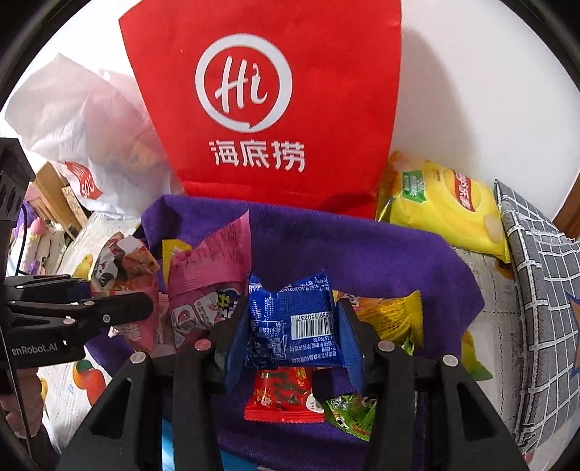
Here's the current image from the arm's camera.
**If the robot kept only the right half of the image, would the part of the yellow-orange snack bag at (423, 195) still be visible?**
Yes.

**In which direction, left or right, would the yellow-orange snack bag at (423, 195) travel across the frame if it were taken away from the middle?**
Right.

